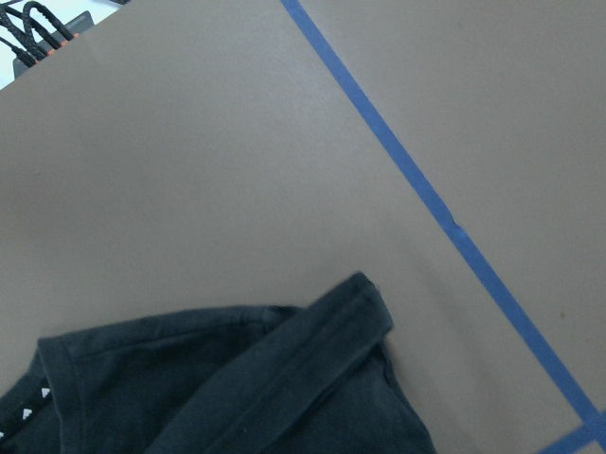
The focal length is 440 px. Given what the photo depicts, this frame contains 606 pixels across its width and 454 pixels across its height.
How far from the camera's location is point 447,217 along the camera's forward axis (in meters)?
0.267

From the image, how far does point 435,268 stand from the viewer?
0.262 m

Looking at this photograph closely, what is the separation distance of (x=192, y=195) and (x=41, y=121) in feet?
0.432

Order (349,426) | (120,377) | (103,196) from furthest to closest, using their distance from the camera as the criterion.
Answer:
(103,196) → (120,377) → (349,426)

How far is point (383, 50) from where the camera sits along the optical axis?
0.965ft

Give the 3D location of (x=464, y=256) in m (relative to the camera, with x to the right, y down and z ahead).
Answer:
(0.096, 0.019, 0.262)

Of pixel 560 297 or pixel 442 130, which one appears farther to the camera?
pixel 442 130

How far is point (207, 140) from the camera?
0.980 feet

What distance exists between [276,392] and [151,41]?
258 mm

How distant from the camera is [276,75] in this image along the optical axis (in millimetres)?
301

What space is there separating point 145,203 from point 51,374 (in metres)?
0.123

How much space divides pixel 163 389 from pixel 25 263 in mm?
132

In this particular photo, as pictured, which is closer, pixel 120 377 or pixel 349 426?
pixel 349 426

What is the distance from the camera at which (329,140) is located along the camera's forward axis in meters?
0.287

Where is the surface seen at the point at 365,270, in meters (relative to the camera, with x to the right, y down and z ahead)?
(0.037, 0.027, 0.268)

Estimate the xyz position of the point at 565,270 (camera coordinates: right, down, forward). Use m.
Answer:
(0.151, 0.026, 0.253)

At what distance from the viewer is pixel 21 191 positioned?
309 mm

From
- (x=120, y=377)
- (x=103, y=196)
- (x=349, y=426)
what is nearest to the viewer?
(x=349, y=426)

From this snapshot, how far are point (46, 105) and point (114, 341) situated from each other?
180 mm

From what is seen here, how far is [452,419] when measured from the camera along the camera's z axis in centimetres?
24.5

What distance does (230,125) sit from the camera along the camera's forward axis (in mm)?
299

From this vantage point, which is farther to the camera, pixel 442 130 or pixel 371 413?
pixel 442 130
